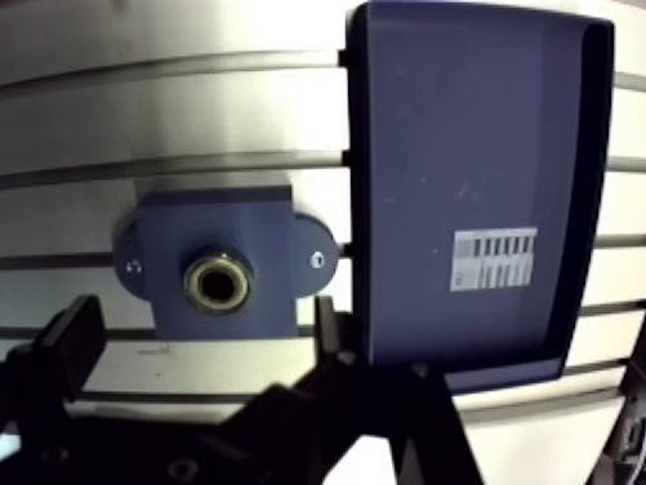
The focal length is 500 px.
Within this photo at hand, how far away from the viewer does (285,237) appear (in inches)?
9.08

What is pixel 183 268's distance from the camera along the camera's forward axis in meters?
0.23

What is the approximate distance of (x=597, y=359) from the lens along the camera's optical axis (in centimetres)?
31.2

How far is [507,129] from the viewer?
9.30 inches

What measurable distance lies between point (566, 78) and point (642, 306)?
0.599ft

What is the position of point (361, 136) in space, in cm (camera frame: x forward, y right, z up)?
(23.1, 1.9, 5.0)

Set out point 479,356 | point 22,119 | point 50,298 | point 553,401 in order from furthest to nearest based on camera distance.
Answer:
point 553,401, point 479,356, point 50,298, point 22,119

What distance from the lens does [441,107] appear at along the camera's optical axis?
23.0 cm

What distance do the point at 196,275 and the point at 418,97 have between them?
135 mm

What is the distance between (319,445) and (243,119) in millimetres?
169

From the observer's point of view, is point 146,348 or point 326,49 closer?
point 326,49

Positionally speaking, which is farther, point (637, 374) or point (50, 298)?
point (637, 374)

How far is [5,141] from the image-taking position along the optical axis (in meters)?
0.22

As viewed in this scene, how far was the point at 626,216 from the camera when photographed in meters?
0.27

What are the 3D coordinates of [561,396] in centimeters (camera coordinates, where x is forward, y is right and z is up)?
(32.3, 17.8, -11.2)

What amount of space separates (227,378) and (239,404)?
0.076ft

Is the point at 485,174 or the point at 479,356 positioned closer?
the point at 485,174

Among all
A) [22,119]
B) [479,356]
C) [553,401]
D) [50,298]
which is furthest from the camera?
[553,401]

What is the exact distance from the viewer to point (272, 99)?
22.9 centimetres

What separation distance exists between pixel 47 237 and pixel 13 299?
0.175 ft

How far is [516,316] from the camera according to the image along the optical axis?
281 mm

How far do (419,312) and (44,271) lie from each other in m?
0.22

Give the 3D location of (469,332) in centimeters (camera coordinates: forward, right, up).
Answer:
(28.2, 8.8, -5.3)
